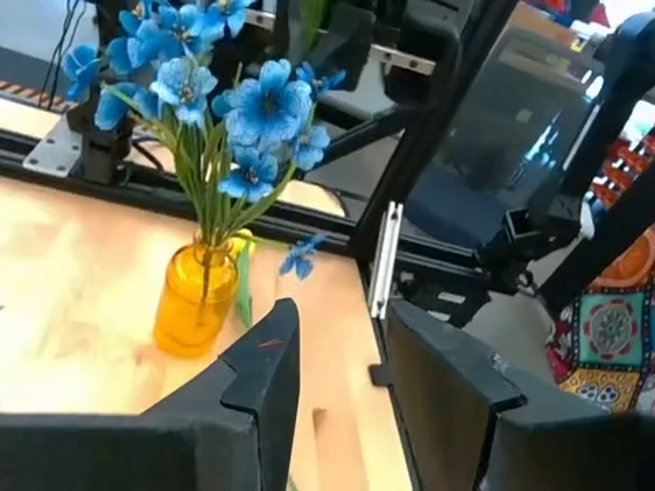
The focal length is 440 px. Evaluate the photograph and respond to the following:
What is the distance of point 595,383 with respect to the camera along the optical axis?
5.428ft

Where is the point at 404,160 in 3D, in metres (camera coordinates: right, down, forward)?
(0.094, -0.105, 0.553)

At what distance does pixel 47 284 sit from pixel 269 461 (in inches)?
16.88

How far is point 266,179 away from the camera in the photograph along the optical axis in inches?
10.02

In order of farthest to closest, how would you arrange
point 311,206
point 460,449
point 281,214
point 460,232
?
point 460,232 → point 311,206 → point 281,214 → point 460,449

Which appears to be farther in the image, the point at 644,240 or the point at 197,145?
the point at 644,240

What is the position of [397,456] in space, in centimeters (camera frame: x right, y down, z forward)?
(6.5, 19.8, 41.6)

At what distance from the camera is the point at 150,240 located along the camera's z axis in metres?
0.508

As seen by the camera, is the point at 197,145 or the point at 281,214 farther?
the point at 281,214

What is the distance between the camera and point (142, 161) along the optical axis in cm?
57.3

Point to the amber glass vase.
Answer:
(195, 295)

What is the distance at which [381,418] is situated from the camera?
442 mm

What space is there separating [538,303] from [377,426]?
2013mm

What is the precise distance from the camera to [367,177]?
69.0cm

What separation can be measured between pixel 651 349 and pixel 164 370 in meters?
1.669

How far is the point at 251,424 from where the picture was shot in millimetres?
56

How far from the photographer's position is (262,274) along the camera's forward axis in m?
0.537

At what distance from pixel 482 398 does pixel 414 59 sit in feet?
1.015
